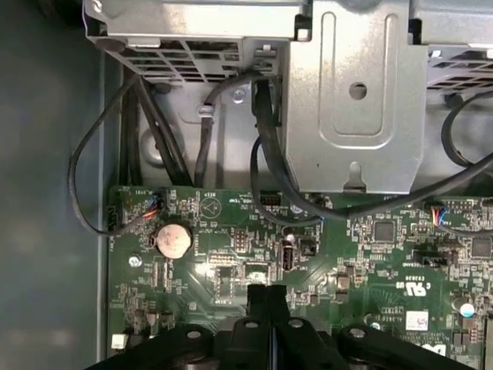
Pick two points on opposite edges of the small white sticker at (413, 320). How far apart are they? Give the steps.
True size ≈ 1.3 cm
Endpoints: (405, 320), (428, 320)
Size in pixels = 428 - 405 = 23 px
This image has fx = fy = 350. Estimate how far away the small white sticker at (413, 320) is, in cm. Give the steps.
Distance from the camera = focal length · true size / size in pixels = 350 · 1.3 / 23 = 19.8 cm
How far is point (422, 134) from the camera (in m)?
0.12
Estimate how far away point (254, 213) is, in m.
0.21
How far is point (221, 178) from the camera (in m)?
0.22
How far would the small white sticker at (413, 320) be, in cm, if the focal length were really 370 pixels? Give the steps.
Distance from the camera = focal length · true size / size in pixels = 370 · 1.3 / 23 = 20.9 cm
